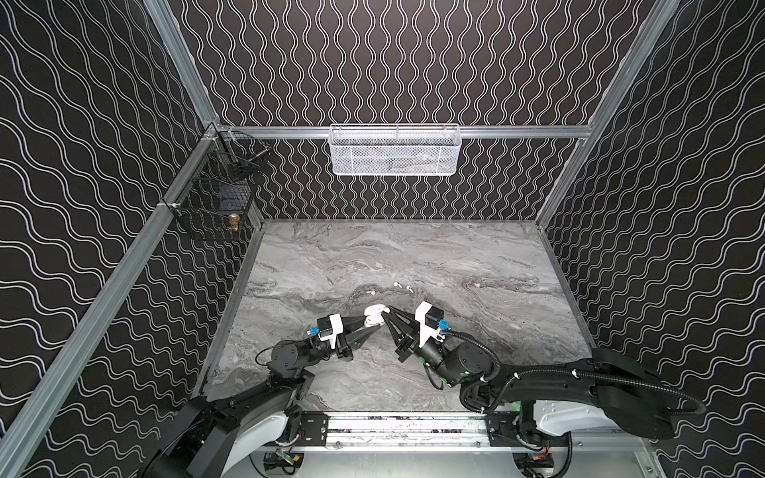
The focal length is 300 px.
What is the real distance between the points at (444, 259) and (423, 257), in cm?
8.1
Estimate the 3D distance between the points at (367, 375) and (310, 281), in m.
0.385
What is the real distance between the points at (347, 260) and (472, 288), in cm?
46.0
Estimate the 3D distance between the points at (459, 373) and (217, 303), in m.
0.823
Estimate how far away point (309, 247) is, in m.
1.145
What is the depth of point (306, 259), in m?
1.117
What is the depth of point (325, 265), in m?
1.096
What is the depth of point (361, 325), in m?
0.692
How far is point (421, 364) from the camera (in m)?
0.613
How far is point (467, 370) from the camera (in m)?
0.524
